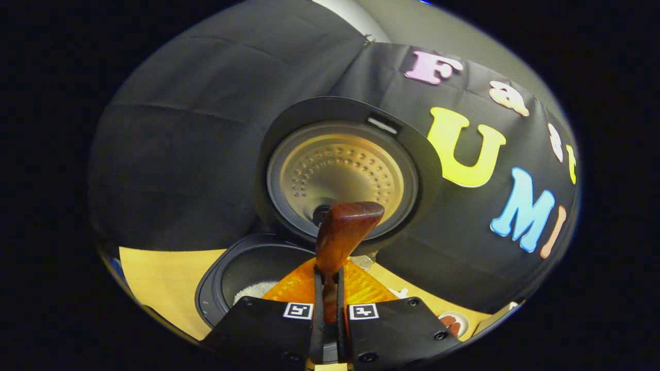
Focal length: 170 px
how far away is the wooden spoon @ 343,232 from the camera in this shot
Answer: 84 millimeters
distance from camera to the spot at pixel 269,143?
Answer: 161 millimeters
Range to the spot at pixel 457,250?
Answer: 469 millimeters
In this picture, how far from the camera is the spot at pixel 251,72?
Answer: 474 millimeters
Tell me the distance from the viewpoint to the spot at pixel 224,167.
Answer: 600 millimeters
